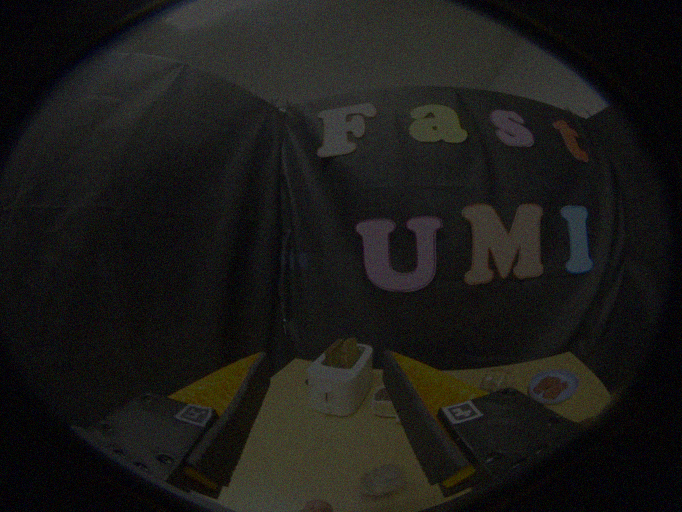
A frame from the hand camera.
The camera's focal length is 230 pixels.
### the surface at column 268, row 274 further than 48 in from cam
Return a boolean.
False

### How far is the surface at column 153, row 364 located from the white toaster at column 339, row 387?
The direct distance between the surface at column 153, row 364 and the white toaster at column 339, row 387 works out to 20.5 in.

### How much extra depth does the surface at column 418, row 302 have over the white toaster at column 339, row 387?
From the viewpoint, the surface at column 418, row 302 is farther than the white toaster at column 339, row 387 by approximately 14.7 in.

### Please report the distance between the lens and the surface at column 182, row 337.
The camera is separated from the surface at column 182, row 337 by 21.0 in.

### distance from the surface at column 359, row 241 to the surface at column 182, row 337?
The Euclidean distance from the surface at column 359, row 241 to the surface at column 182, row 337 measures 28.5 in.

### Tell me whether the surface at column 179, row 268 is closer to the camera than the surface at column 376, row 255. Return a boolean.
True

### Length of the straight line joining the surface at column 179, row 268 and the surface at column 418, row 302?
A straight line from the surface at column 179, row 268 to the surface at column 418, row 302 would be 32.1 in long.

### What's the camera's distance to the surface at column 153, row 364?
Looking through the camera, the surface at column 153, row 364 is about 16.5 in away.

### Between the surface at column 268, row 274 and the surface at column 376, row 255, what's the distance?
From the surface at column 268, row 274 to the surface at column 376, row 255 it is 16.7 in.

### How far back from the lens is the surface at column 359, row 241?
The distance between the lens and the surface at column 359, row 241 is 34.7 in.

